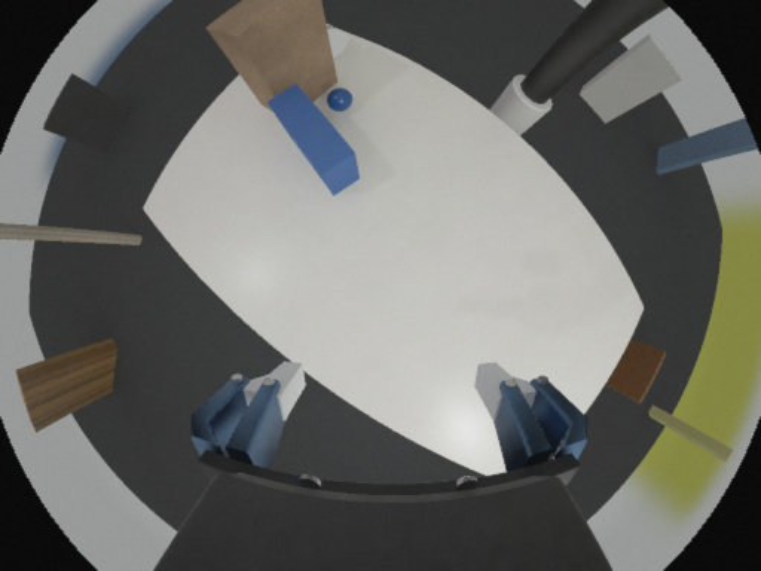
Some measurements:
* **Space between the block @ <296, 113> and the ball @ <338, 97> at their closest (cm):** 2.9
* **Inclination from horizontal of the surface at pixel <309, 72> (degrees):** 90
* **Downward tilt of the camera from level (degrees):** 86
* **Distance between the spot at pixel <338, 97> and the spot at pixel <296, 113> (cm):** 8.7
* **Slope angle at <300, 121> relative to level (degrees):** 0
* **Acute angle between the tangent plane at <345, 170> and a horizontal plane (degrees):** 90
